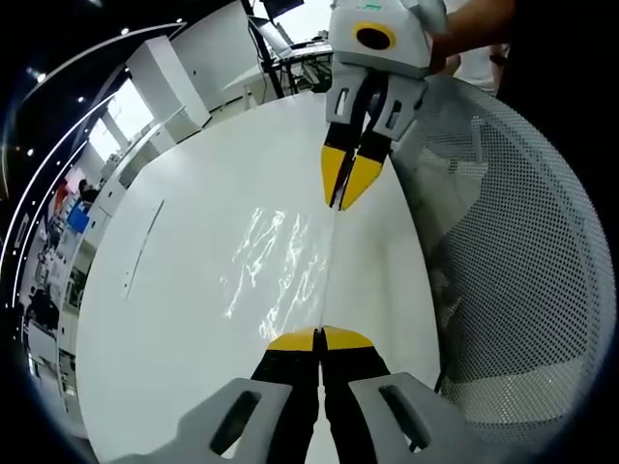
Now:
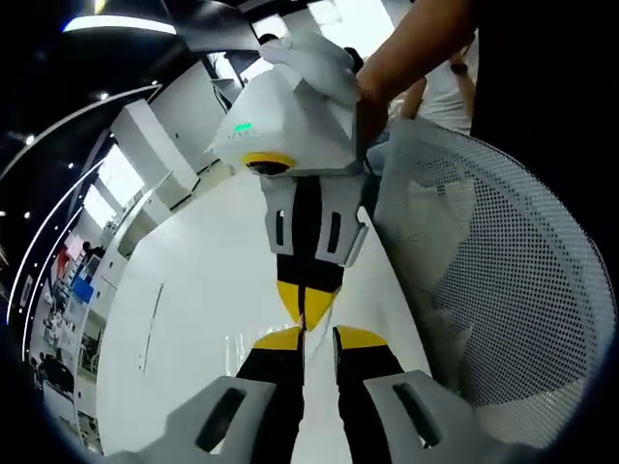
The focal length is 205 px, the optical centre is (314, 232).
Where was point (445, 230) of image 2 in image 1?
[462, 171]
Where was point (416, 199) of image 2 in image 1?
[438, 142]
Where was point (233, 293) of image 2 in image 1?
[238, 207]
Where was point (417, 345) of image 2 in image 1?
[421, 278]
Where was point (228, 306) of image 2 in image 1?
[231, 219]
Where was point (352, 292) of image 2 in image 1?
[363, 215]
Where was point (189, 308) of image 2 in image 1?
[187, 223]
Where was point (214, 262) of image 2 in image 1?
[222, 179]
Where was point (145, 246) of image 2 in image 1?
[149, 171]
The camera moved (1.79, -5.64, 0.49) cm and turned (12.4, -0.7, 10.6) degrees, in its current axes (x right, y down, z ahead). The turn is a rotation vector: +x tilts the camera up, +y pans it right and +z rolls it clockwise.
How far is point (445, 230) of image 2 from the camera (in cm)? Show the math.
Same point in image 1: (462, 171)
Lens distortion: too large to triangulate
Depth by eye ≈ 18.6 cm
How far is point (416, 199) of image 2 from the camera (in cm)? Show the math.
Same point in image 1: (438, 142)
Lens distortion: too large to triangulate
Depth by eye ≈ 22.6 cm
